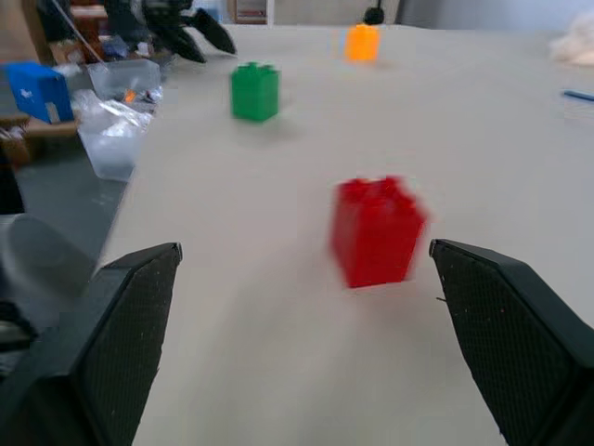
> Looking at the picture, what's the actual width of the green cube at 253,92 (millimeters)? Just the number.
42
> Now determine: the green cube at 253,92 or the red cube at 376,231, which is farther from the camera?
green cube
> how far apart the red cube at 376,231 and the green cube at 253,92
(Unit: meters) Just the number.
0.199
